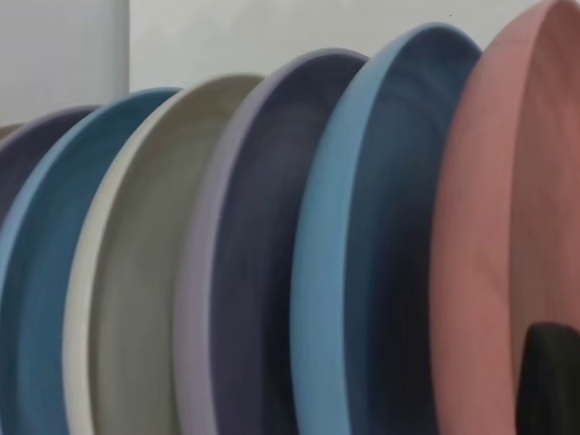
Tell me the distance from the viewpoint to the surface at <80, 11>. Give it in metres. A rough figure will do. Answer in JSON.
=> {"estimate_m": 0.47}
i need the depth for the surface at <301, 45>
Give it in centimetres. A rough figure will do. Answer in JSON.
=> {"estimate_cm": 42}
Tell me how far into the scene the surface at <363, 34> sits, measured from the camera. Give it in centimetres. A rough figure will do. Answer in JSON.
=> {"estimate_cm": 40}
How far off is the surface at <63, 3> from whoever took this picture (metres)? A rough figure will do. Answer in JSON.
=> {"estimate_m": 0.47}
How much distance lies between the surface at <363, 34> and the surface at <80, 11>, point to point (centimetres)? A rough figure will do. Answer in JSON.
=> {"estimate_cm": 18}
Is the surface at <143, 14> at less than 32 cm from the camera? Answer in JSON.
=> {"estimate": false}
